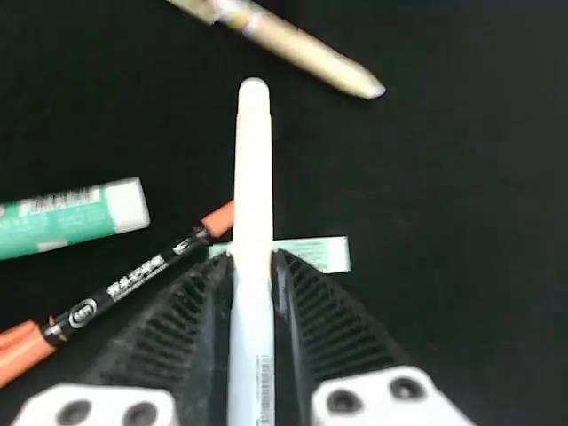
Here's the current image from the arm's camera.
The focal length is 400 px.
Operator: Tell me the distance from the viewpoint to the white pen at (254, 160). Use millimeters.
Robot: 148 millimeters.
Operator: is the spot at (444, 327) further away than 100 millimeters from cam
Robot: Yes.
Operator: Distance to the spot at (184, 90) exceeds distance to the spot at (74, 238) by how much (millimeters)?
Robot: 27 millimeters.
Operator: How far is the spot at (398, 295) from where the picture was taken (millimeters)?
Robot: 200 millimeters.
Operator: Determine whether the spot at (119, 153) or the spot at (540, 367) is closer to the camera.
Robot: The spot at (119, 153).
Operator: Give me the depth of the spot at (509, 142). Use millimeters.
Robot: 226 millimeters.
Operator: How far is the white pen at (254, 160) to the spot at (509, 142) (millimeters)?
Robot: 159 millimeters.
